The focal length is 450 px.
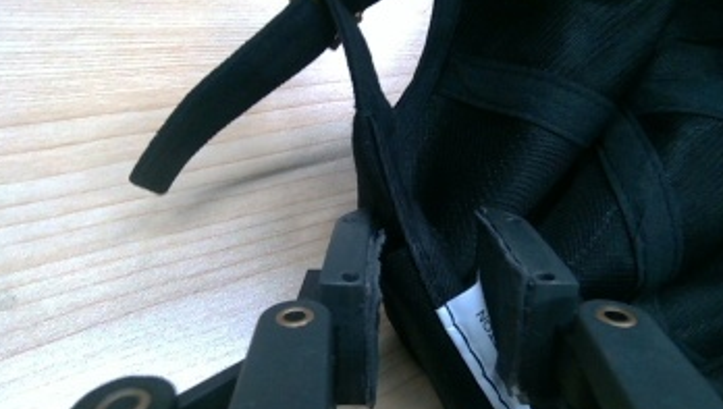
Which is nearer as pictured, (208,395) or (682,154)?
(208,395)

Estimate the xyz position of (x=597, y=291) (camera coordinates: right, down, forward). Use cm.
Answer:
(6.1, 2.3, 11.3)

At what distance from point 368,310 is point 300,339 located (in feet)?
0.057

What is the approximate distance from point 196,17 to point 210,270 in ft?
0.392

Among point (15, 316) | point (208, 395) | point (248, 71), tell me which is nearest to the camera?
point (208, 395)

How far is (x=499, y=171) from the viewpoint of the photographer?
0.109 meters

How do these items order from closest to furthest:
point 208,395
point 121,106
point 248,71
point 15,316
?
1. point 208,395
2. point 248,71
3. point 15,316
4. point 121,106

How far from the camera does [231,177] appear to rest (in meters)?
0.159

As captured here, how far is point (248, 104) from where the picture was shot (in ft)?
0.331

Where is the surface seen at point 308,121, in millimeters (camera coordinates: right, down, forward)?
(-21, -33, 182)

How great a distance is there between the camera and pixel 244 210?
15.3 centimetres

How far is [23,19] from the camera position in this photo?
17.5 cm

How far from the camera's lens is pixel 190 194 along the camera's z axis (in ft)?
0.498

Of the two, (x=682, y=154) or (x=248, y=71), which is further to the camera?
(x=682, y=154)

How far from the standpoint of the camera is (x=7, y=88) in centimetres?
15.7

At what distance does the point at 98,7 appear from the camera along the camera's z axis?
188mm

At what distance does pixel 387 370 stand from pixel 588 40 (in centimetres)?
11.2

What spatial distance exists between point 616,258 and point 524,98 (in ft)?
0.166

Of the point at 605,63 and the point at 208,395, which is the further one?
the point at 605,63

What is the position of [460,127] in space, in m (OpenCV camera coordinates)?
(0.026, -0.020, 0.117)

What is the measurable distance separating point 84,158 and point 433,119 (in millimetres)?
113

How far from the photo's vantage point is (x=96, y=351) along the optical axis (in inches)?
4.71
